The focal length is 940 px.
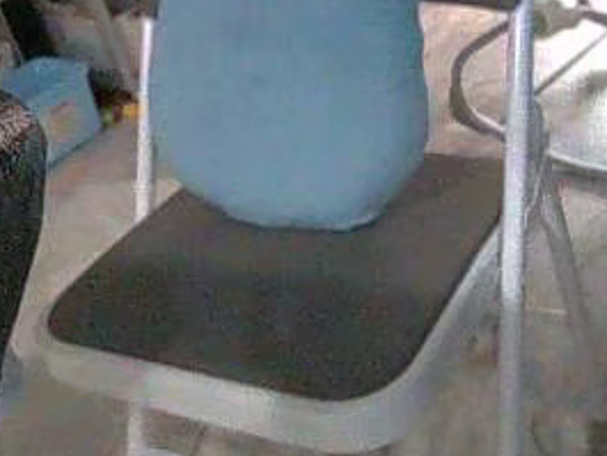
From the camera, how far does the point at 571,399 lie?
1.15m

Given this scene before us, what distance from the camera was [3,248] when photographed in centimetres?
8.8

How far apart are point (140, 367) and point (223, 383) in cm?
7.6

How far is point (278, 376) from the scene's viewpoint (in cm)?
71.1

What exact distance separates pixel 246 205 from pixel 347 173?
0.344ft

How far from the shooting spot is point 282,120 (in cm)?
80.4

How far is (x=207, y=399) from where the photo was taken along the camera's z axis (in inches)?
28.58

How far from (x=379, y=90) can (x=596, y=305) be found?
2.074ft

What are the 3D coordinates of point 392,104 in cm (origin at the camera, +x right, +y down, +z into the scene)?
(7.4, -10.3, 77.1)

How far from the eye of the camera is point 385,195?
81.6 centimetres

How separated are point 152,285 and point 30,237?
29.61 inches

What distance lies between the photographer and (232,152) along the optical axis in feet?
2.74

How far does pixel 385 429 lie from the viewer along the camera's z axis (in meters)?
0.68

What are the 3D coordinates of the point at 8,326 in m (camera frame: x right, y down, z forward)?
(-0.029, 0.009, 0.093)

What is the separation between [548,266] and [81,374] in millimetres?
777

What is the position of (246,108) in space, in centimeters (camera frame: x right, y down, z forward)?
(-5.0, -10.5, 81.6)

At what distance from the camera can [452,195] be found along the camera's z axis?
84.6 centimetres

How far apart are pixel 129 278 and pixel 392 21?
33.2cm
